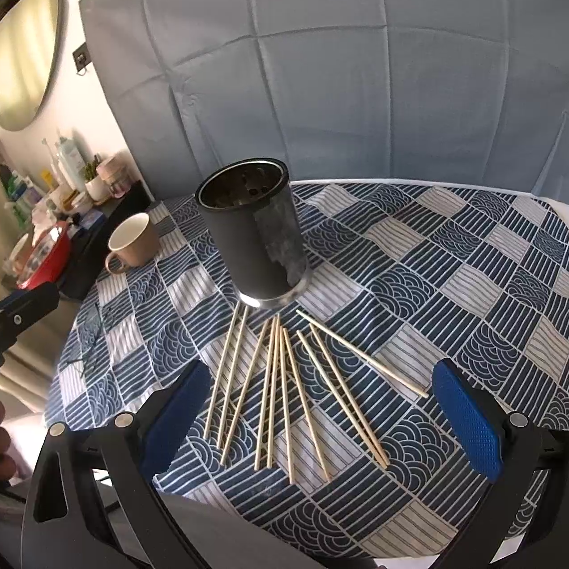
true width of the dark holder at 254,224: 9.7 centimetres
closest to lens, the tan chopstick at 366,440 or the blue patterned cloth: the tan chopstick
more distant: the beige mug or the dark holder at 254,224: the beige mug
